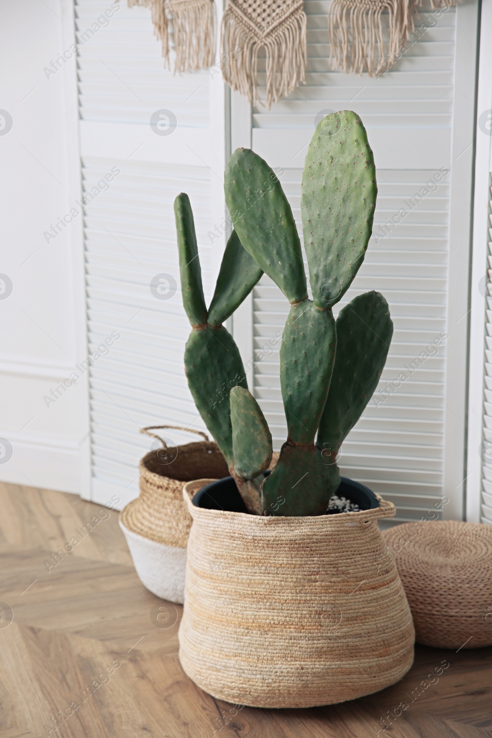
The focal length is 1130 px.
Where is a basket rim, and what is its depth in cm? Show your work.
Pixel: (286, 519)
Edges: (186, 504), (392, 516)
Span in pixels = √((392 − 186)² + (516 − 504)²) = 206 px
Real span ≈ 33.4 cm
Distance from the camera = focal length × real span / span in pixels = 1130 × 33.4 / 206 = 183.2 cm
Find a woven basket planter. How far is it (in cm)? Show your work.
Pixel: (292, 608)
Edges: (186, 584), (411, 635)
Span in pixels = √((411 − 186)² + (635 − 584)²) = 231 px
Real span ≈ 36.9 cm
Distance from the camera = focal length × real span / span in pixels = 1130 × 36.9 / 231 = 180.5 cm
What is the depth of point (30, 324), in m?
2.74
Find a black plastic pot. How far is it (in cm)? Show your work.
Pixel: (235, 502)
Edges: (194, 497), (374, 495)
Span in pixels = √((374 − 194)² + (497 − 495)²) = 180 px
Real span ≈ 31.8 cm
Distance from the camera = focal length × real span / span in pixels = 1130 × 31.8 / 180 = 199.6 cm
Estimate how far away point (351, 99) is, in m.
2.16
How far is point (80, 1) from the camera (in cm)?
241.2
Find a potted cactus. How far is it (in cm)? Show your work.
Pixel: (330, 372)
Edges: (290, 704), (325, 120)
Span in pixels = √((325 − 290)² + (704 − 120)²) = 585 px
Real span ≈ 93.4 cm
Distance from the camera = focal length × real span / span in pixels = 1130 × 93.4 / 585 = 180.4 cm
